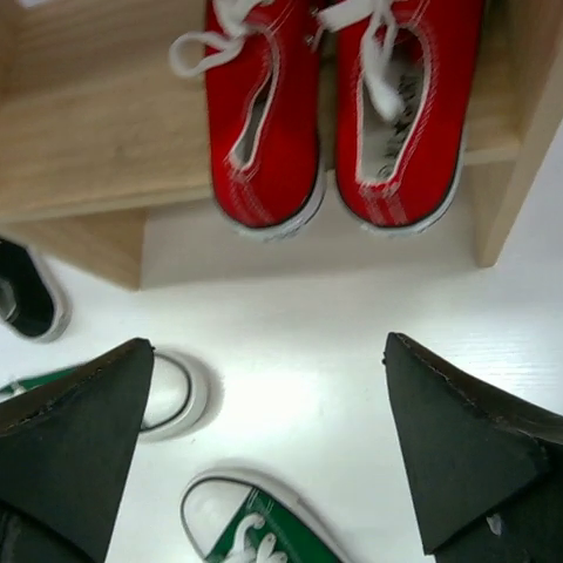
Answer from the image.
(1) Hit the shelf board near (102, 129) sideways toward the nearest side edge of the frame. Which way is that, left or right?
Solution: Left
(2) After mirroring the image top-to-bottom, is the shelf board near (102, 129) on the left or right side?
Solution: Left
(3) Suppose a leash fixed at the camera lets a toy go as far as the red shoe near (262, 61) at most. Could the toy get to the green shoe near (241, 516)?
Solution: No
